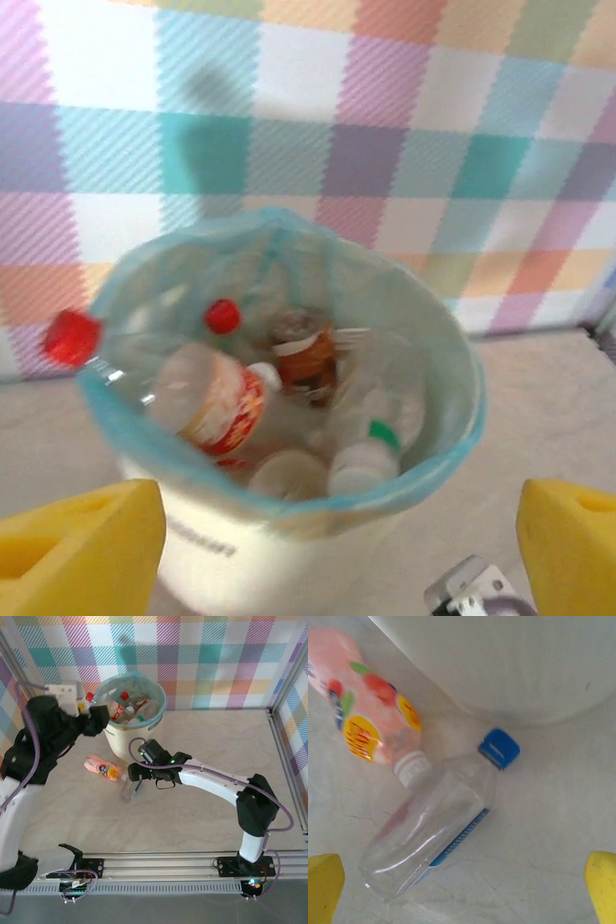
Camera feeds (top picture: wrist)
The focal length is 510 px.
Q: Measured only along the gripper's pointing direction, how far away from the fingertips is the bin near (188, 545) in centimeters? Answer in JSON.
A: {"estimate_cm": 15.8}
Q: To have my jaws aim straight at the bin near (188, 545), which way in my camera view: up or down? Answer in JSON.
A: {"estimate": "down"}
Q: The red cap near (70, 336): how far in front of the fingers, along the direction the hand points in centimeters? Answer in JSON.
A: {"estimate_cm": 16.2}
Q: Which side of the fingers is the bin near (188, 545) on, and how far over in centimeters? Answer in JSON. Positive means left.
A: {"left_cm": 9.5}
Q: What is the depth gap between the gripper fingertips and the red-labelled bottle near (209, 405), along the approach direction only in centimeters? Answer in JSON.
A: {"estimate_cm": 17.9}
